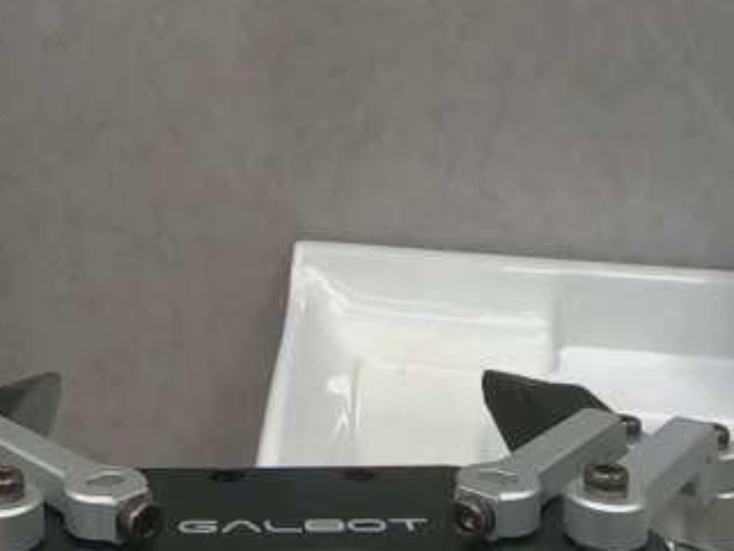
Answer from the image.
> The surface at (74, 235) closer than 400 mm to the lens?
No
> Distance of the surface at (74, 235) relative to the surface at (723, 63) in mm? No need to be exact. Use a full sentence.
As the crow flies, the surface at (723, 63) to the surface at (74, 235) is 546 mm.
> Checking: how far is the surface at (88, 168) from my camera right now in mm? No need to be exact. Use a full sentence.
Relative to the camera, the surface at (88, 168) sits at a depth of 746 mm.
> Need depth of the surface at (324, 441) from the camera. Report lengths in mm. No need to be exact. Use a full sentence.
The depth of the surface at (324, 441) is 619 mm.
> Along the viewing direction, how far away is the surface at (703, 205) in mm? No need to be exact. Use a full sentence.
The distance between the lens and the surface at (703, 205) is 769 mm.
